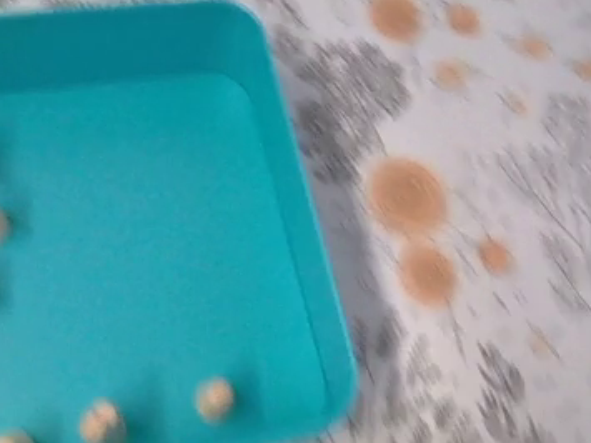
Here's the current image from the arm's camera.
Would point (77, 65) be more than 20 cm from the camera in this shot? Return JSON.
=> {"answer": true}
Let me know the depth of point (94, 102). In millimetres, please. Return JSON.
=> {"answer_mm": 342}
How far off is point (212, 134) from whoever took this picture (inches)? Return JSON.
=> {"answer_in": 13.7}
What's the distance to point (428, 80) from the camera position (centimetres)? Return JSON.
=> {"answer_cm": 38.5}
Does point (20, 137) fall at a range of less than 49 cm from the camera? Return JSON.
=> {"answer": true}
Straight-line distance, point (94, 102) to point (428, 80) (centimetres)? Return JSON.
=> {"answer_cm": 17.0}
